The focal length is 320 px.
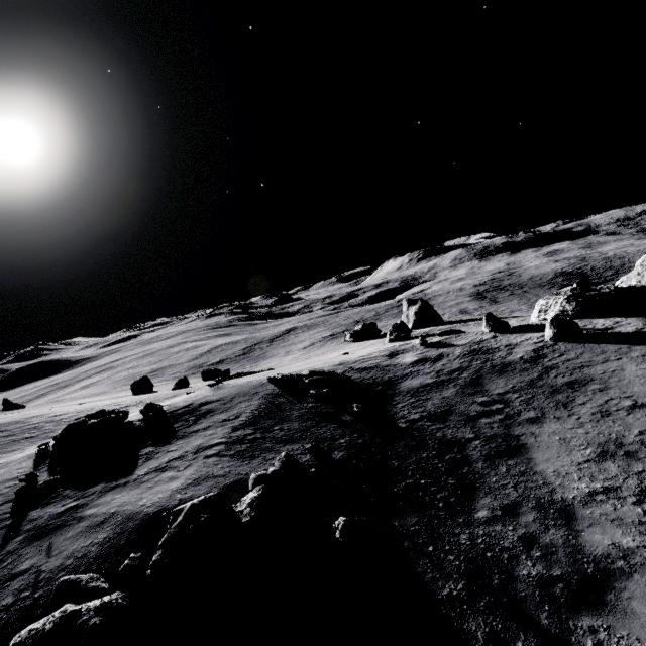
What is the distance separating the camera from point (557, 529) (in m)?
7.03

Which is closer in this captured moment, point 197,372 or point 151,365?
point 197,372

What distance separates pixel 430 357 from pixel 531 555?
13242mm

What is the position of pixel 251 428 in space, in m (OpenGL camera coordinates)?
(-2.78, -4.12, -12.61)

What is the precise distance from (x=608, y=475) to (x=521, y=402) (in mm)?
4271

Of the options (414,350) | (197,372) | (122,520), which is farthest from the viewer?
(197,372)

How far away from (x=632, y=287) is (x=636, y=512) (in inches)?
988

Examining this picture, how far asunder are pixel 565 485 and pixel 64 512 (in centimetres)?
1377

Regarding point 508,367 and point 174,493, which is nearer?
point 174,493

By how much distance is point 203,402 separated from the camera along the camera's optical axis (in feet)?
54.3

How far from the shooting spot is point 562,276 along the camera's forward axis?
6575 cm

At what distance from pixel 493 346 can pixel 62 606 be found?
2007cm

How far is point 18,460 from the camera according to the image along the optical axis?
1426cm

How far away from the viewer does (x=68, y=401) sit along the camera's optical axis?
48.0 meters

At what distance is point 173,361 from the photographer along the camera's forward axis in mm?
75312

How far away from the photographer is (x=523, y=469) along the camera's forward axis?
8906 millimetres

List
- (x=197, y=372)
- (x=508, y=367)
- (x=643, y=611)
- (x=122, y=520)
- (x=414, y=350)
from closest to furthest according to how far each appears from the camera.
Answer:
(x=643, y=611) < (x=122, y=520) < (x=508, y=367) < (x=414, y=350) < (x=197, y=372)

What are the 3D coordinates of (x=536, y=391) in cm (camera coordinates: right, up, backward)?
(850, -271, -1287)

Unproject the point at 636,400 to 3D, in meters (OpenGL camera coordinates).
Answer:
(10.58, -2.61, -10.91)

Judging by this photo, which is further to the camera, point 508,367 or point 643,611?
point 508,367

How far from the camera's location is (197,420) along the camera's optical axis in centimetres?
1441

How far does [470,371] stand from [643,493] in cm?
864

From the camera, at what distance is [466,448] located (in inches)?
397
